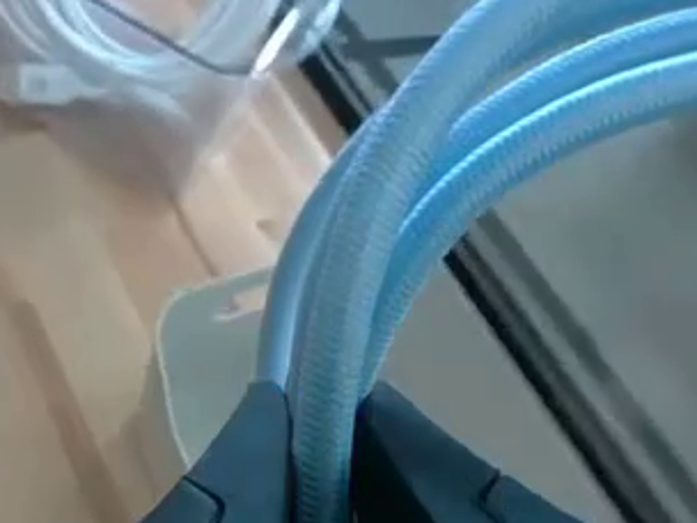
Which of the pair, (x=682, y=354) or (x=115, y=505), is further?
(x=682, y=354)

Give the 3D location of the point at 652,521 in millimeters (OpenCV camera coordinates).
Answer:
(152, 132, 389)

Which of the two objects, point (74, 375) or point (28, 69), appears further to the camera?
point (28, 69)

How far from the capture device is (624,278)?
200.6 centimetres

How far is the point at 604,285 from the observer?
1957mm

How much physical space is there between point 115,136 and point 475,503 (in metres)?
0.357

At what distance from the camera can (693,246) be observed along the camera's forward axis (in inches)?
87.66

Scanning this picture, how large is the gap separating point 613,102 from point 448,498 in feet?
0.187

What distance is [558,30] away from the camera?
0.103 meters

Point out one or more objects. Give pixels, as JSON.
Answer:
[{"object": "light blue coiled cable", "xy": [633, 95]}]

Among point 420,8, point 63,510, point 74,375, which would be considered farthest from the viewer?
point 420,8

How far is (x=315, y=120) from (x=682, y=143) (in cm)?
234.8

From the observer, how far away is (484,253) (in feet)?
1.491

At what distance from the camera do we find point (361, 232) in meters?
0.091

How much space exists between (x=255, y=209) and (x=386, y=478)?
1.109 feet

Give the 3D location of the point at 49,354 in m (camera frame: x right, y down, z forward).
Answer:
(-0.131, 0.040, 0.313)

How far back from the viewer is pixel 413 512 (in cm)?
7.6

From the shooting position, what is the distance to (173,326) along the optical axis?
0.266 metres
